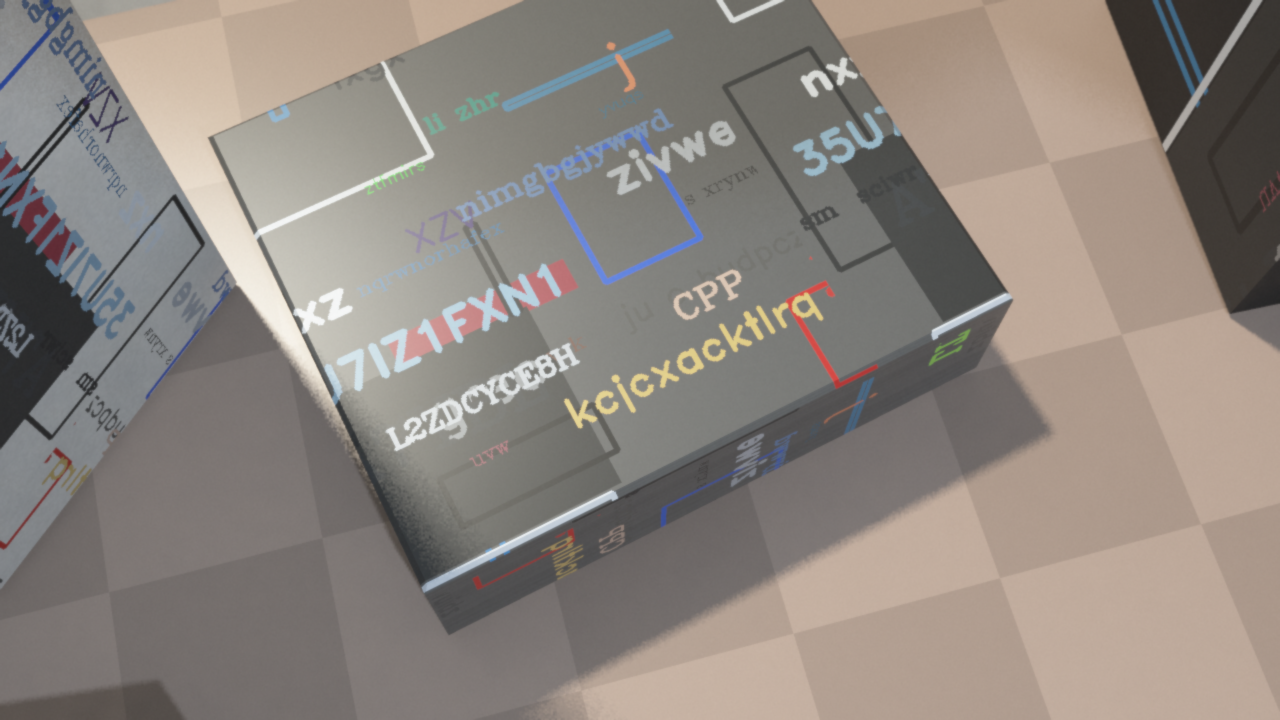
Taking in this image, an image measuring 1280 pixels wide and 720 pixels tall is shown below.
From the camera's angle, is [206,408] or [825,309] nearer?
[825,309]

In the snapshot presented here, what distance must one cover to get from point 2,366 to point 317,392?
4.8 centimetres

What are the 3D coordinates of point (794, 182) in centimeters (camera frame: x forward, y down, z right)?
(20.3, -2.4, 2.1)

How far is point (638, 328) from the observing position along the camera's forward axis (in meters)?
0.196

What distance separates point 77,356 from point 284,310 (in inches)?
1.40

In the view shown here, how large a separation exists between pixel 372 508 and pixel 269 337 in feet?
0.102

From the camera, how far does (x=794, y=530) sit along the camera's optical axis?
21.2 centimetres

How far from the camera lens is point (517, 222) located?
0.201 metres

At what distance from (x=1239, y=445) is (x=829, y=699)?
0.070 m

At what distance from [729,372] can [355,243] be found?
0.052 metres

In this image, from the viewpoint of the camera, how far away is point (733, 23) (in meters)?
0.213

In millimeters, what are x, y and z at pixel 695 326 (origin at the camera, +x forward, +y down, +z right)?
(196, -4, 7)

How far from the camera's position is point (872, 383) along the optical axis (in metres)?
0.200

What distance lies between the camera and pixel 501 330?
0.641 feet

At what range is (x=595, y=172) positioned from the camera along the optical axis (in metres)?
0.204

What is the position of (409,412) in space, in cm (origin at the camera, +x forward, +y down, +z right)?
(19.1, 0.7, -2.9)

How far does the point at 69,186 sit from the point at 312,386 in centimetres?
5.4

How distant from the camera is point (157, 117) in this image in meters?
0.237

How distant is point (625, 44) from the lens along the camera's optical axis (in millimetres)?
212
